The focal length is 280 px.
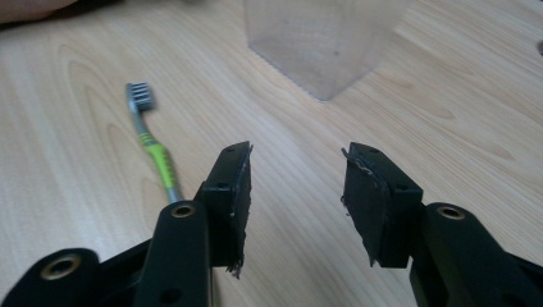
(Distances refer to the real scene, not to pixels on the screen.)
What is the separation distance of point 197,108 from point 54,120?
0.355 feet

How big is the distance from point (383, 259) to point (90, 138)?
0.694ft

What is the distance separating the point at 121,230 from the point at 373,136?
0.613ft

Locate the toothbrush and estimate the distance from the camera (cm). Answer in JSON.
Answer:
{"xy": [153, 142], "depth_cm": 19.4}

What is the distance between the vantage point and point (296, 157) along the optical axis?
20.2 centimetres

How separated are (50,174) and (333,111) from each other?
0.210 m

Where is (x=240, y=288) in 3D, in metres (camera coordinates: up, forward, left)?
(-0.076, 0.155, 0.017)

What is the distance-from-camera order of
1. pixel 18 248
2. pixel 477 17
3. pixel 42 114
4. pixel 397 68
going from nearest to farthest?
pixel 18 248 → pixel 42 114 → pixel 397 68 → pixel 477 17

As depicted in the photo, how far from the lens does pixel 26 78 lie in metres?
0.234

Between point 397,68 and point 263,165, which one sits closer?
point 263,165

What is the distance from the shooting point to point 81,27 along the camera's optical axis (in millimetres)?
274

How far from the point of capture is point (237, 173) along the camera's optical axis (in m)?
0.081

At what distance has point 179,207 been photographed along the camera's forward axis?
0.232 feet

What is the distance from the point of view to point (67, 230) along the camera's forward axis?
16.8 centimetres

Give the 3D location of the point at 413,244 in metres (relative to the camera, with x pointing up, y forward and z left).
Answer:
(-0.025, 0.074, -0.038)

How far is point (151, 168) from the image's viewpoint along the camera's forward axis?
193 millimetres

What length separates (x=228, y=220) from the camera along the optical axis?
0.245 feet

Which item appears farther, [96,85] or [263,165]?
[96,85]
